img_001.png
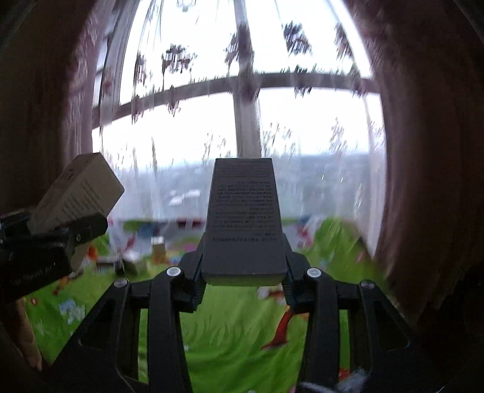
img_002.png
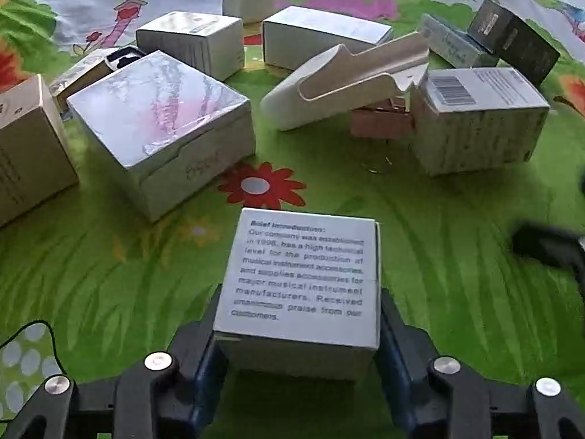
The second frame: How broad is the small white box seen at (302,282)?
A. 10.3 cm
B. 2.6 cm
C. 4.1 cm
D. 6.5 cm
C
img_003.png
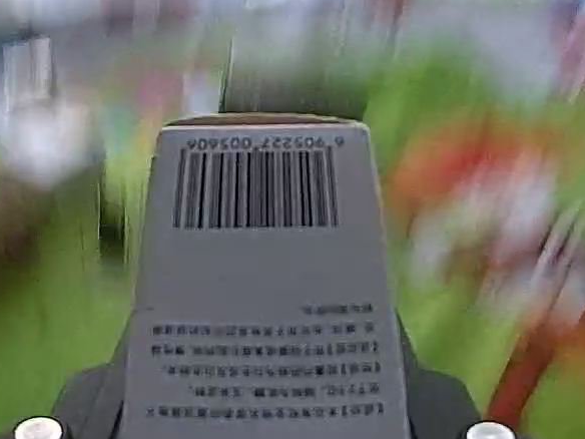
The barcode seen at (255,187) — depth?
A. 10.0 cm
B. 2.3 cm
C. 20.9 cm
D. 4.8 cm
A
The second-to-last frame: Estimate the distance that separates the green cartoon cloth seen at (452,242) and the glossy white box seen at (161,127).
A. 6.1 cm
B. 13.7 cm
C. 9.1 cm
B
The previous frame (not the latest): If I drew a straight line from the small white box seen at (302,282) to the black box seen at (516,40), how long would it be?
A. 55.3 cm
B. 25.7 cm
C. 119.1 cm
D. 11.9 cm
B
